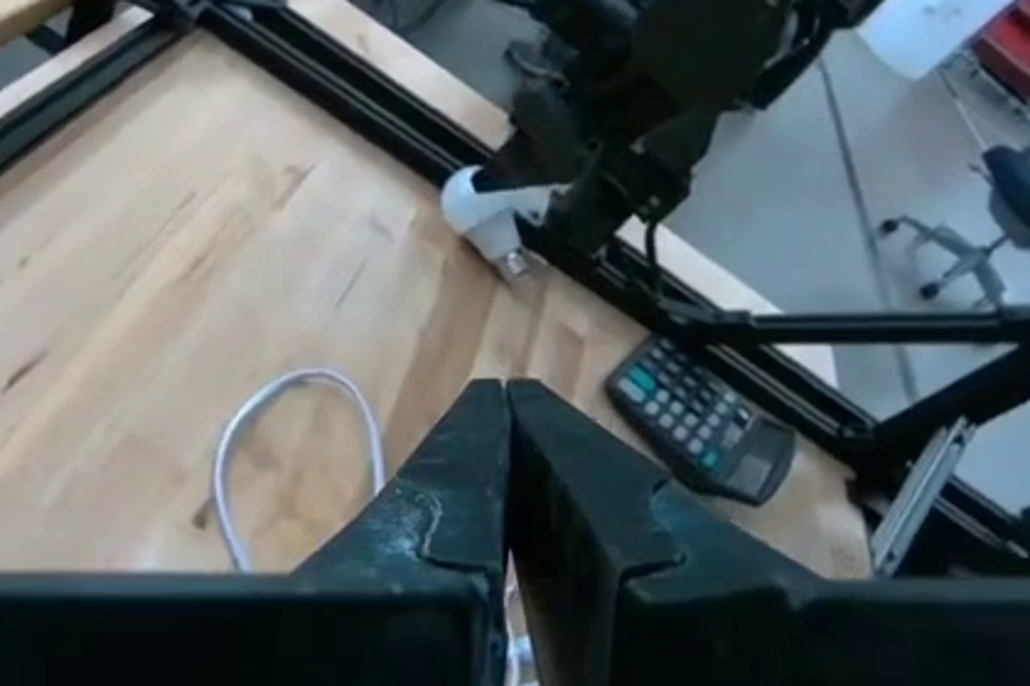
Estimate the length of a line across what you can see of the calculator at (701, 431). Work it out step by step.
Physical span ≈ 15.0 cm
Endpoints: (617, 371), (777, 485)
Span in the image = √((777 − 617)² + (485 − 371)²) = 196 px
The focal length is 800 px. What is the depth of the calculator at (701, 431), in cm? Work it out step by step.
Distance from the camera = focal length × physical span ÷ span in the image = 800 × 15.0 ÷ 196 = 61.2 cm
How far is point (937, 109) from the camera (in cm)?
551.8
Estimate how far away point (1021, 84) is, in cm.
530.5
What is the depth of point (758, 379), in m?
0.746
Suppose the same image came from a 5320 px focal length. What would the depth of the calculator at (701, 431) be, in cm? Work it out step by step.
Distance from the camera = focal length × physical span ÷ span in the image = 5320 × 15.0 ÷ 196 = 407.1 cm
